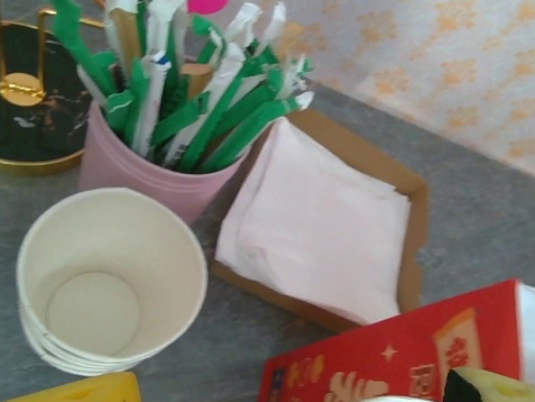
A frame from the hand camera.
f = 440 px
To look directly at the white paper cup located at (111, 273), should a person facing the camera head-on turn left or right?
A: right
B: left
A
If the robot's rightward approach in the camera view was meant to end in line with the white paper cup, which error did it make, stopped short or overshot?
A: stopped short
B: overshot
B
